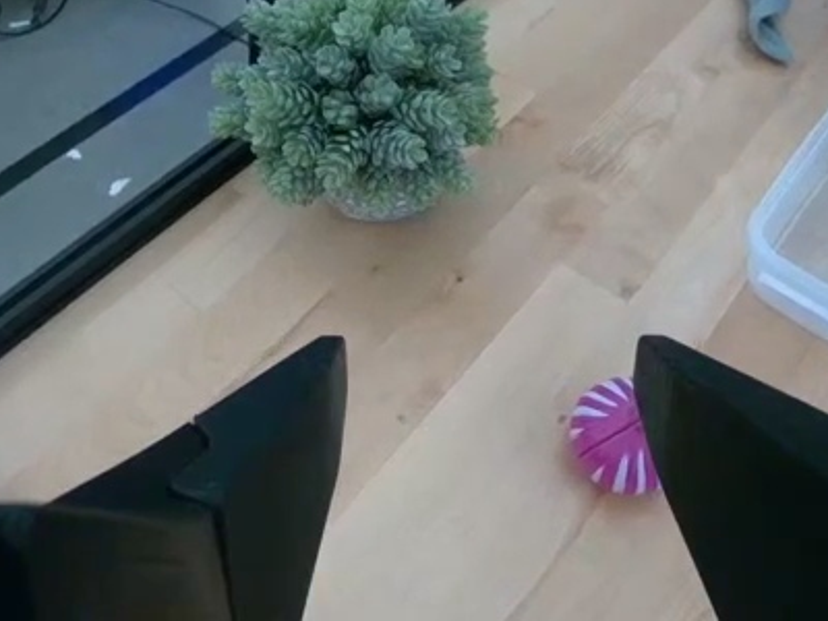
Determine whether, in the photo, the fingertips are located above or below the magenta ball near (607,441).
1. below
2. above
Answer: 2.
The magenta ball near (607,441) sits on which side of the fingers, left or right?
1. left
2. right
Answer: 2.
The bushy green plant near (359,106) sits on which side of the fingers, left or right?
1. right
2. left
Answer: 2.
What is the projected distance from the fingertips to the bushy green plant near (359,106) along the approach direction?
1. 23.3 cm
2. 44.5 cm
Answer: 1.
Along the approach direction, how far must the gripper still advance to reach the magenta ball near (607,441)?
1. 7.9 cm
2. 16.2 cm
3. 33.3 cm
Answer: 2.
